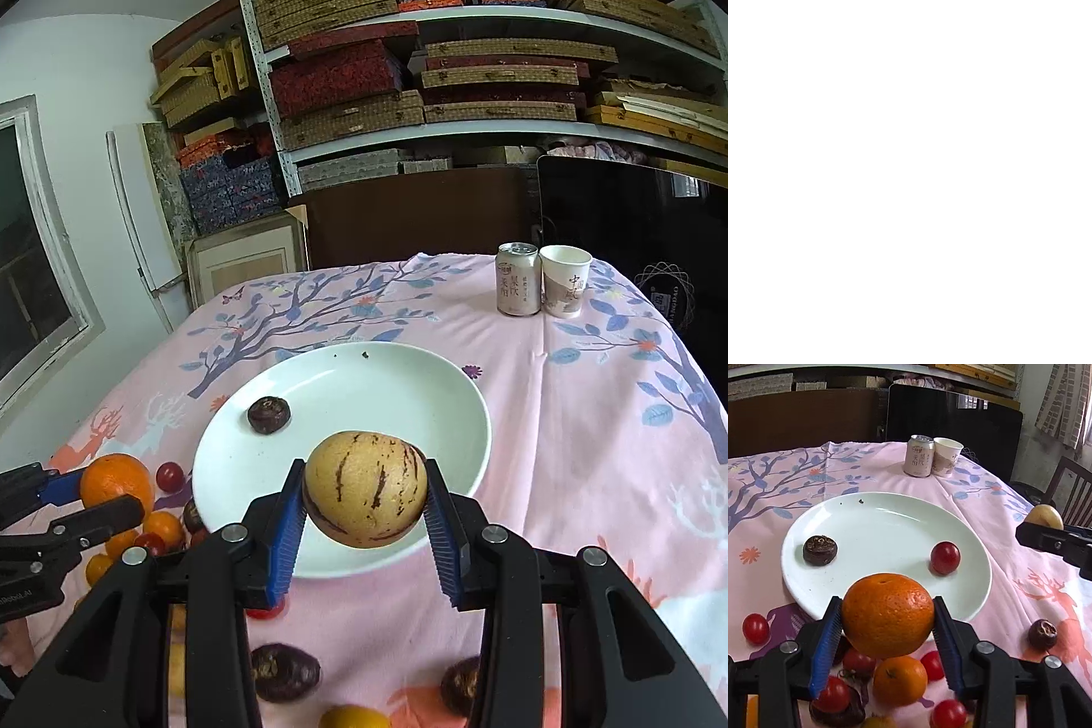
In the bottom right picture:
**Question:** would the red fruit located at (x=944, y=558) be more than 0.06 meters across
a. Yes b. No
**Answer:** b.

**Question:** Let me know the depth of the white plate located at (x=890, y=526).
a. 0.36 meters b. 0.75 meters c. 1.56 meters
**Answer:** a.

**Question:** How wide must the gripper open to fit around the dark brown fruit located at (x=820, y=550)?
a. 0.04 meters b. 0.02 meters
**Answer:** a.

